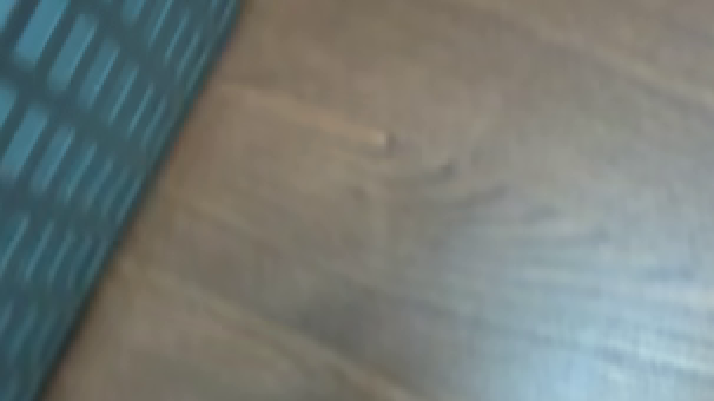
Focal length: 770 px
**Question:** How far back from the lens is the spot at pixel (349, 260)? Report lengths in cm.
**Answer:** 42.5 centimetres

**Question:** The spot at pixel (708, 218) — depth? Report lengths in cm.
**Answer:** 40.9 centimetres

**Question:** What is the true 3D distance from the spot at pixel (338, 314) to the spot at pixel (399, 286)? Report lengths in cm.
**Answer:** 3.7 centimetres

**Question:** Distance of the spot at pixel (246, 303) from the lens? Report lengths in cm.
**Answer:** 42.7 centimetres

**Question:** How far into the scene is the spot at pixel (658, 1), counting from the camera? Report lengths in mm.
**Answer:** 436 millimetres

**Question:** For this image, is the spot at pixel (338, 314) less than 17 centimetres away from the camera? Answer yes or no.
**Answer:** no

